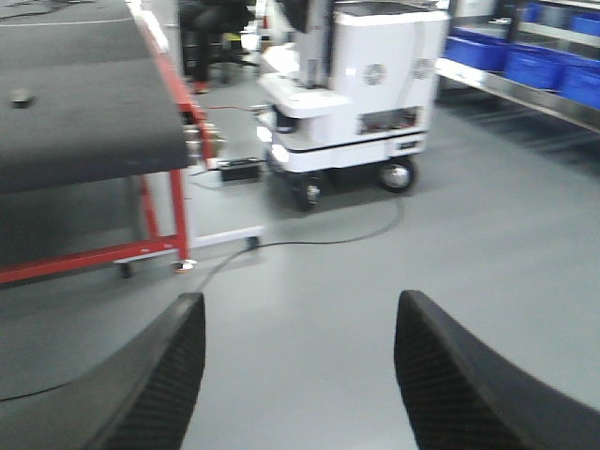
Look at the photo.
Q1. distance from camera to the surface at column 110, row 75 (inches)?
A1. About 45.3 in.

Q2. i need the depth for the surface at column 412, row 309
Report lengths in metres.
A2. About 0.106 m.

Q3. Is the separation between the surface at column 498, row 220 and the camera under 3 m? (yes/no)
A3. Yes.

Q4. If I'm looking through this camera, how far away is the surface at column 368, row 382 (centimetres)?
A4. About 131.1 cm.

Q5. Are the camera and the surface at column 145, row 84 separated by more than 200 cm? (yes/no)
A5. No.

